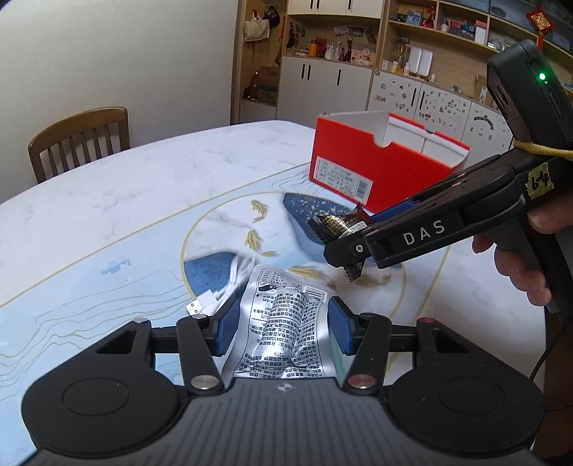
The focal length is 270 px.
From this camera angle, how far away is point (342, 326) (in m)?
0.117

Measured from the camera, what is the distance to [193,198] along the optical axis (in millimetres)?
358

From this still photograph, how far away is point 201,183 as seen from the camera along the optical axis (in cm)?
39.2

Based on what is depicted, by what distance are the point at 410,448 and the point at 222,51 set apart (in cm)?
148.7

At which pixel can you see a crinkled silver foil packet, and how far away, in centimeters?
(282, 322), 15.1 centimeters

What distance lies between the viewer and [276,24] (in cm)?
237.2

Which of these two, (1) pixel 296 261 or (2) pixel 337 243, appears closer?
(2) pixel 337 243

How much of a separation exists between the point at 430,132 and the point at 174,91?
1099mm

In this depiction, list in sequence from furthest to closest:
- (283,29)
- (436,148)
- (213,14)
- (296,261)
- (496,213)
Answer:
(283,29), (213,14), (436,148), (296,261), (496,213)

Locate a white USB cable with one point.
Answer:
[206,302]

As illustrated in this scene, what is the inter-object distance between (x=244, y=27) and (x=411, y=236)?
3326mm

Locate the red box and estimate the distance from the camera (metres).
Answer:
(379, 172), 0.340 metres

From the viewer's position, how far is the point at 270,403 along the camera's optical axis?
5.2 centimetres

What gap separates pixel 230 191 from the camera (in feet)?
1.252

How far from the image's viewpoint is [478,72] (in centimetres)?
141.0

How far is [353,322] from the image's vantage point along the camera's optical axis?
108 mm

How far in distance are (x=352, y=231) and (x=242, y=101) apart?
3.233 meters

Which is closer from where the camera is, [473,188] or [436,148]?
[473,188]

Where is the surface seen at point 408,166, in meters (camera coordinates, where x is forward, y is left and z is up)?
(0.306, -0.158, 0.092)

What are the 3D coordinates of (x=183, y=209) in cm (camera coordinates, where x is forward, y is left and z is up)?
(33.2, 13.2, 3.8)
